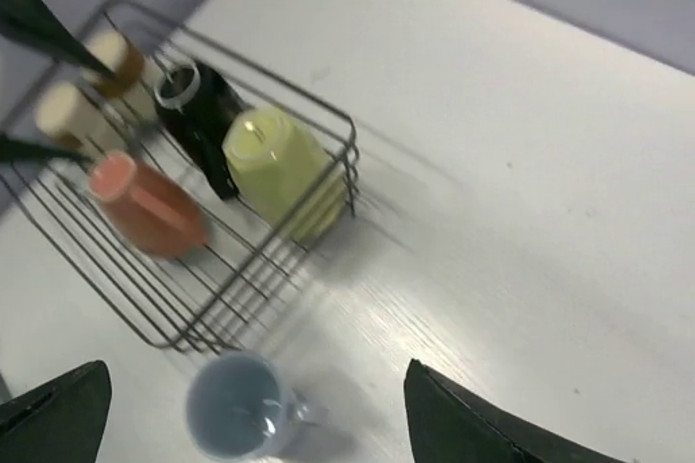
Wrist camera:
Counting only the direction the gripper points, the light blue cup is ahead of the jaw tips by 14.3 cm.
Centering the tool tip on the mug @ 147,207 calls for a sideways translation of 11.8 cm to the left.
The estimated depth of the mug @ 147,207 from the camera is 50.6 cm.
Measured against the claw, the light blue cup lies left.
